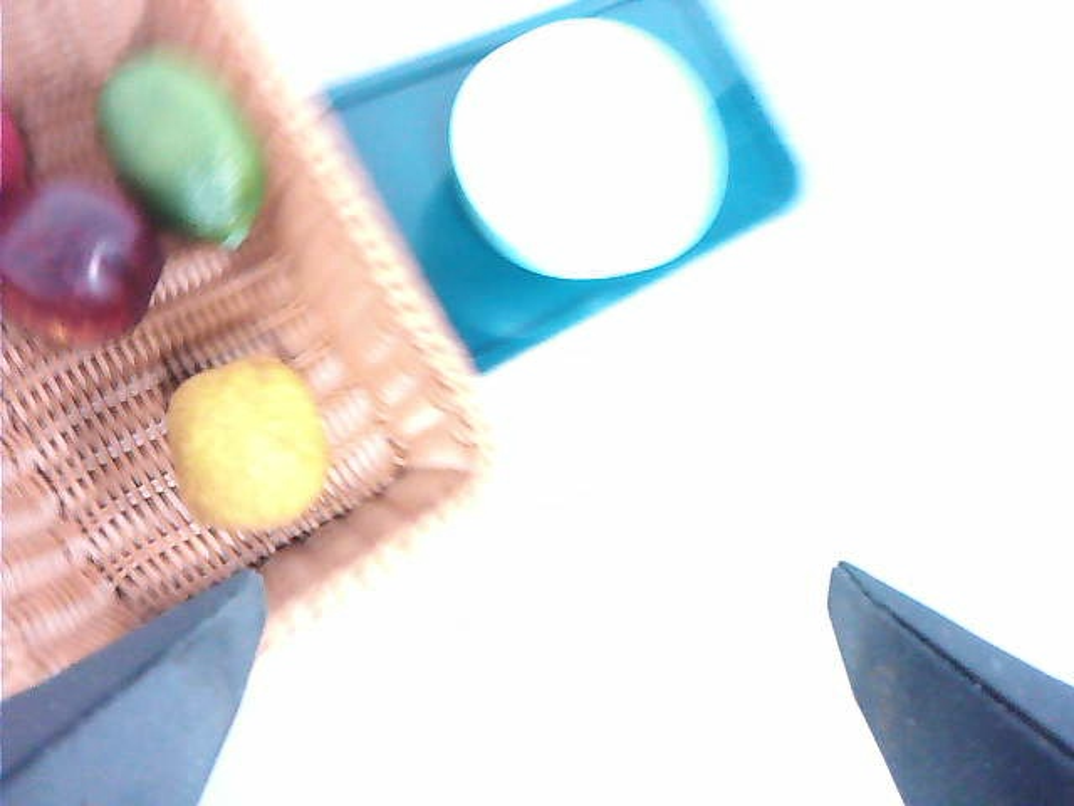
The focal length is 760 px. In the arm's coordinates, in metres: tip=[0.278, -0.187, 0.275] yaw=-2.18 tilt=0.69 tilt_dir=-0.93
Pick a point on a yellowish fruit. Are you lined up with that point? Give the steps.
Yellowish fruit: pixel (245, 442)
Spot straight below the gripper: (418, 617)
Error right in the picture ≈ -0.075 m
Error up in the picture ≈ 0.064 m
Picture right, in the arm's axes = (cos(yaw), sin(yaw)) = (cos(-2.18), sin(-2.18)) = (-0.572, -0.820)
Picture up, in the arm's axes = (-sin(yaw), cos(yaw)) = (0.820, -0.572)
Move = error right × picture right + error up × picture up = -0.075 × (-0.572, -0.820) + 0.064 × (0.820, -0.572) = (0.095, 0.025) m
New position = tip + move = (0.278, -0.187) + (0.095, 0.025) = (0.373, -0.162) m
Distance to move = √(0.095² + 0.025²) = 0.098 m
Lined up (within 0.02 m)? 0.098 ≥ 0.02, so no
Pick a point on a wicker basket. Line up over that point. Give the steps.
Wicker basket: pixel (101, 435)
Spot straight below the gripper: (418, 617)
Error right in the picture ≈ -0.140 m
Error up in the picture ≈ 0.075 m
Picture right, in the arm's axes = (cos(yaw), sin(yaw)) = (cos(-2.18), sin(-2.18)) = (-0.572, -0.820)
Picture up, in the arm's axes = (-sin(yaw), cos(yaw)) = (0.820, -0.572)
Move = error right × picture right + error up × picture up = -0.140 × (-0.572, -0.820) + 0.075 × (0.820, -0.572) = (0.142, 0.072) m
New position = tip + move = (0.278, -0.187) + (0.142, 0.072) = (0.420, -0.115) m
Distance to move = √(0.142² + 0.072²) = 0.159 m
Lined up already (within 0.02 m)? 0.159 ≥ 0.02, so no
